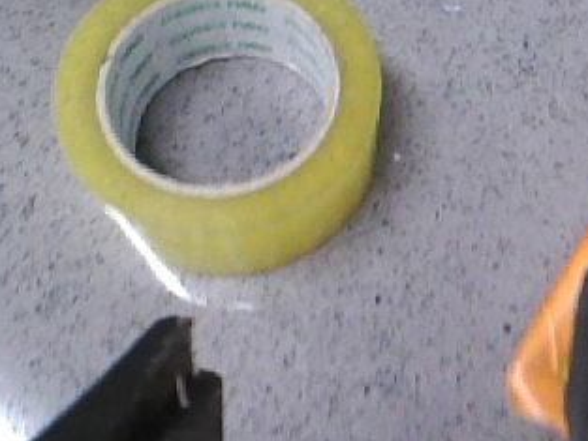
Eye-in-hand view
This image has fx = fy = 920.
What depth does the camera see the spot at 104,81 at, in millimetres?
~318 mm.
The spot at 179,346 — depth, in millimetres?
~105 mm.
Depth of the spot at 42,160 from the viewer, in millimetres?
~362 mm.
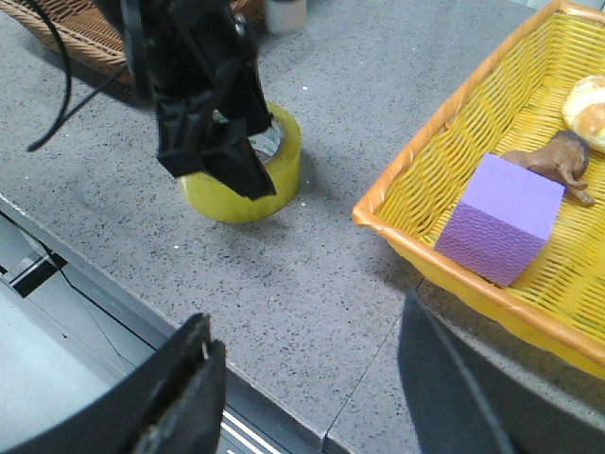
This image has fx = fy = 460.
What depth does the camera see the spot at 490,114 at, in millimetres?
~443 mm.
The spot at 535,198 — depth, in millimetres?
~322 mm.
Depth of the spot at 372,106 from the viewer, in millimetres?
~502 mm.
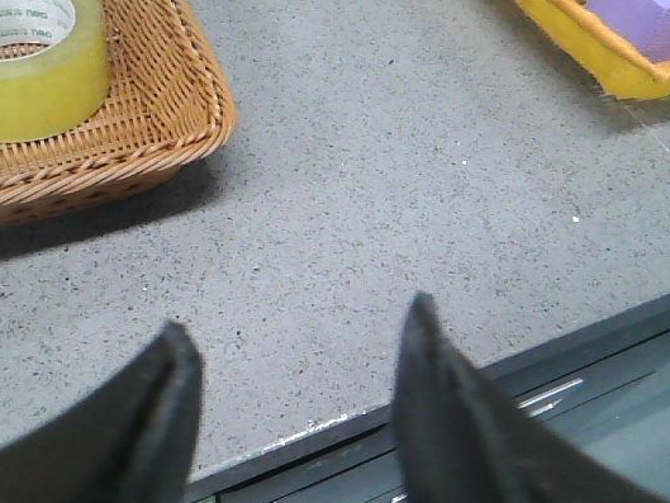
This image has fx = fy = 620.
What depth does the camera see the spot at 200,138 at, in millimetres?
~327 mm.
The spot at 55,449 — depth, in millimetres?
~74 mm.
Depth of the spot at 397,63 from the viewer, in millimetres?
~484 mm.
